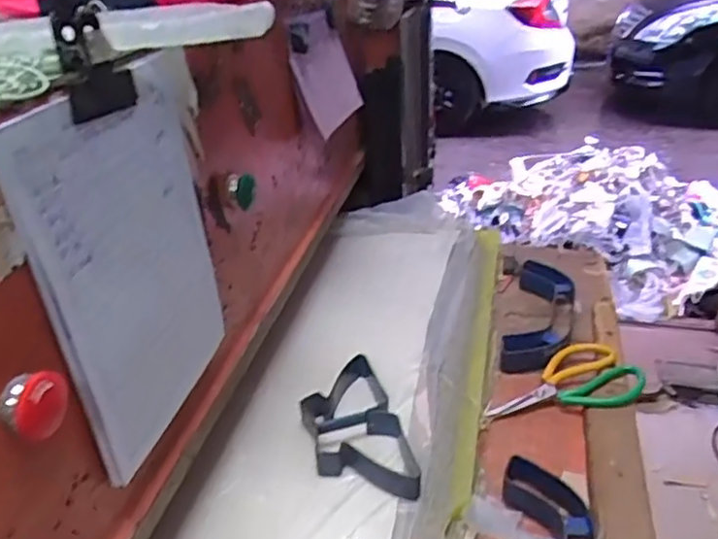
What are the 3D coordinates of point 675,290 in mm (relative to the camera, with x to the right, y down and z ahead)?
(1243, 84, 2469)

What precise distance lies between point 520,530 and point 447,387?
171 millimetres

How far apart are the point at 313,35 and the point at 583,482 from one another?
2.199 feet

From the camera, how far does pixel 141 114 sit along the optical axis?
46.6 centimetres

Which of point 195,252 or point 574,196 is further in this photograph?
point 574,196

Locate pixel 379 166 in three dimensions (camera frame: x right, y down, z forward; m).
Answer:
(0.039, -0.195, 1.181)

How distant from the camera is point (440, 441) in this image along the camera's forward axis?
68.0 cm

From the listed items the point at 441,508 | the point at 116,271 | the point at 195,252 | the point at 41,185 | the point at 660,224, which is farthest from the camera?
the point at 660,224

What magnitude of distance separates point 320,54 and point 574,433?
0.624 m

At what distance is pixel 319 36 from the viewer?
2.936ft

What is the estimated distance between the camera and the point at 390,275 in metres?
1.026

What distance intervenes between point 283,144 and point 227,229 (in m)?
0.186

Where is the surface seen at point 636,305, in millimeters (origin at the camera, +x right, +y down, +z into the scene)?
(1061, 137, 2407)

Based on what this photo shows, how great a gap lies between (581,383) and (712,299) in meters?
1.981

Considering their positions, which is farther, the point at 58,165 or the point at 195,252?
the point at 195,252

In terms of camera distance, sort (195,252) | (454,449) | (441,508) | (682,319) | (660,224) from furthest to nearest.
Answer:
1. (660,224)
2. (682,319)
3. (454,449)
4. (441,508)
5. (195,252)

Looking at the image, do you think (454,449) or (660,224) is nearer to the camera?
(454,449)

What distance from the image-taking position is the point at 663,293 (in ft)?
8.062

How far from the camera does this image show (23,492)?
382 millimetres

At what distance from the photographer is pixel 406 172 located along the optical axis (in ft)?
4.041

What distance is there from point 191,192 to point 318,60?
1.548ft

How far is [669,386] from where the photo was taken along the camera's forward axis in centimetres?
208.3

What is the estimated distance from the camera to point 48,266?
1.240ft
